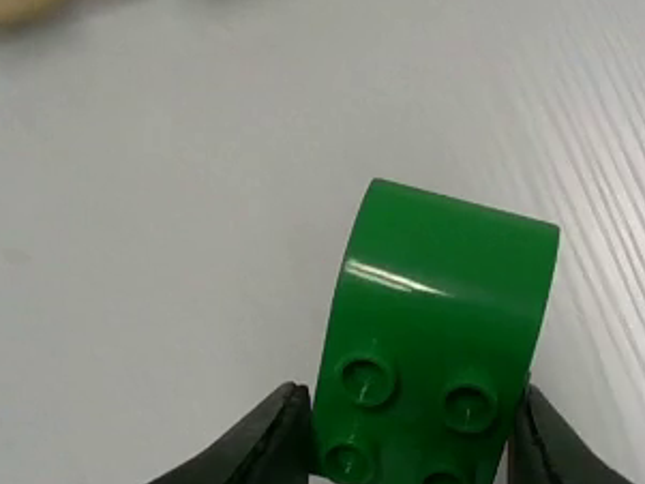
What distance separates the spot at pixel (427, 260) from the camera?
About 0.125 m.
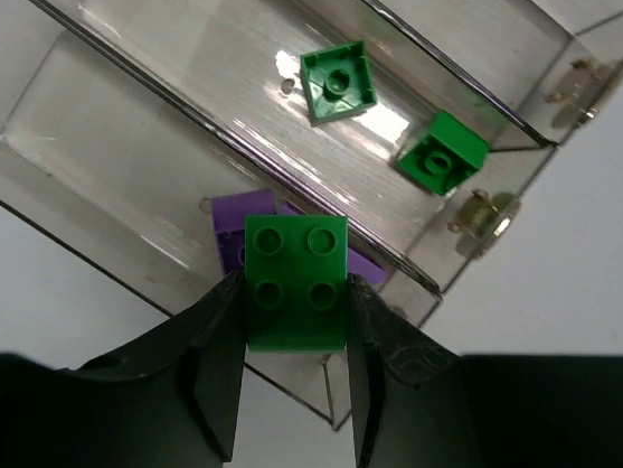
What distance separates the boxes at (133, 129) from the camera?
About 0.239 m.
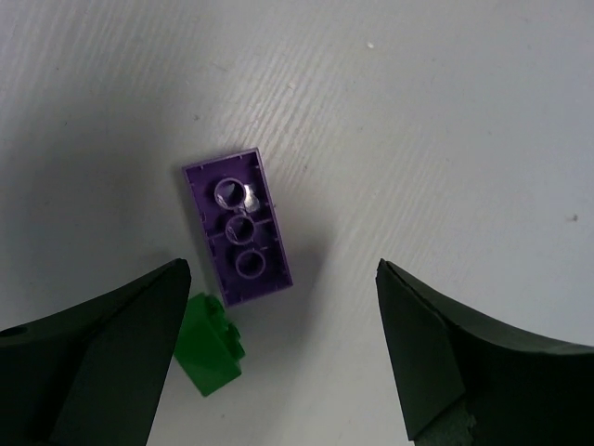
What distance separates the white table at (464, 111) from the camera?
About 0.197 m.
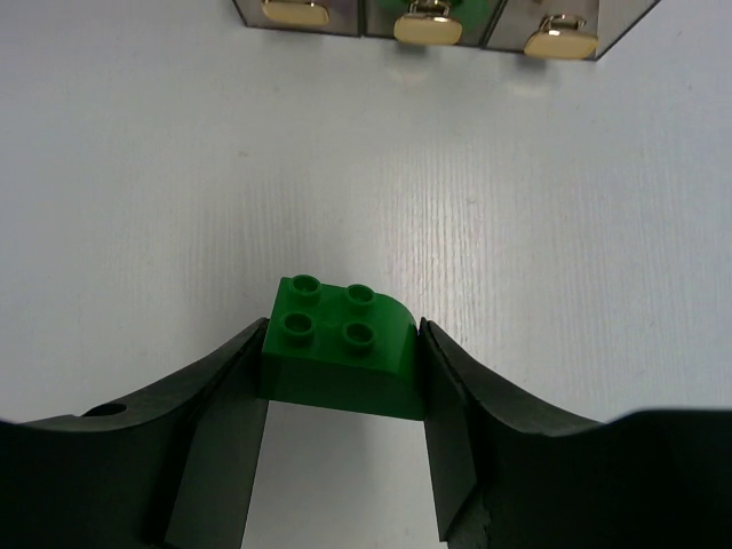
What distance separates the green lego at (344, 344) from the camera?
About 0.117 m.
